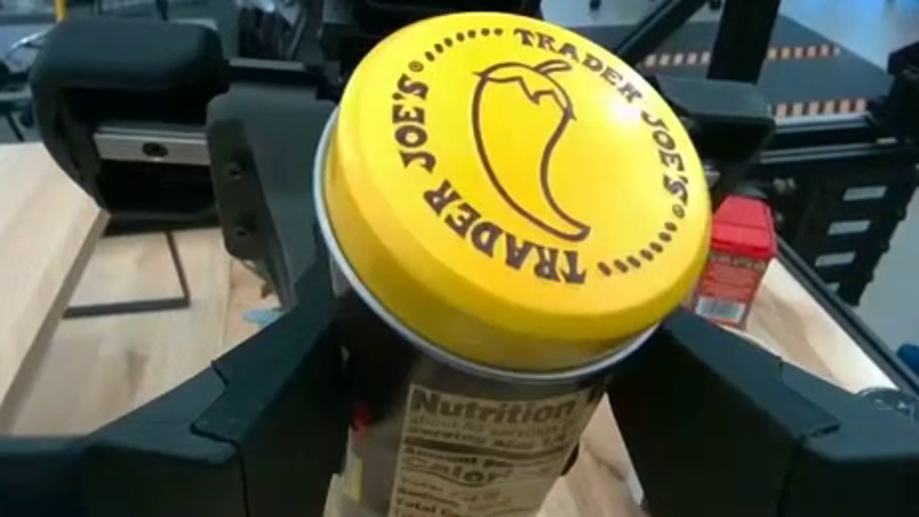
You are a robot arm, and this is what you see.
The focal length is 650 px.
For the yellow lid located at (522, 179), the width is 4 cm.
